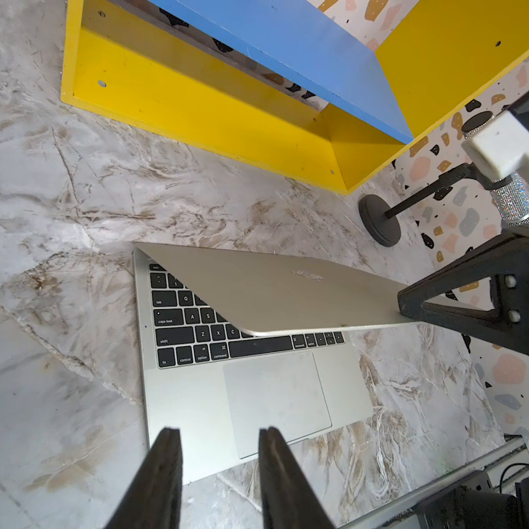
> Sideways distance, fingertips to the laptop?
3.1 centimetres right.
> Is the trackpad on the left or right of the gripper as seen in the photo?
Right.
> The laptop: still ahead of the fingertips after they advance 33 centimetres in the direction they face?
No.
> Along the tool's pointing axis, how far past the tip is the trackpad?
18.4 centimetres.
